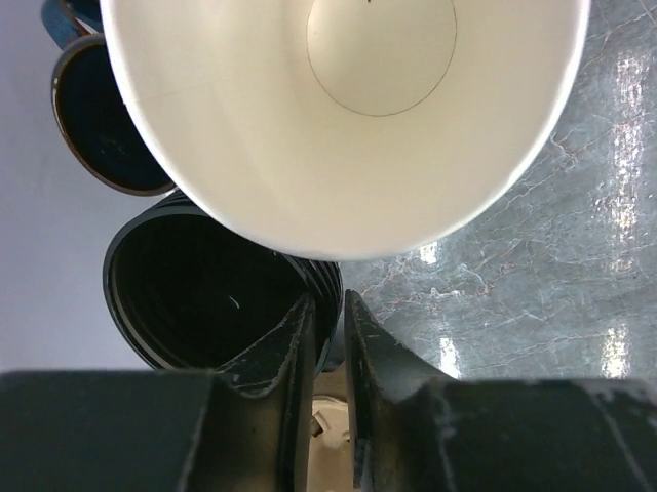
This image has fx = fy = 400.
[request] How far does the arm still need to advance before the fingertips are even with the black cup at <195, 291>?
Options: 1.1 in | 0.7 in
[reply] 0.7 in
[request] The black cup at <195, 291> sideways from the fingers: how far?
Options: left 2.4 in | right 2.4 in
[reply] left 2.4 in
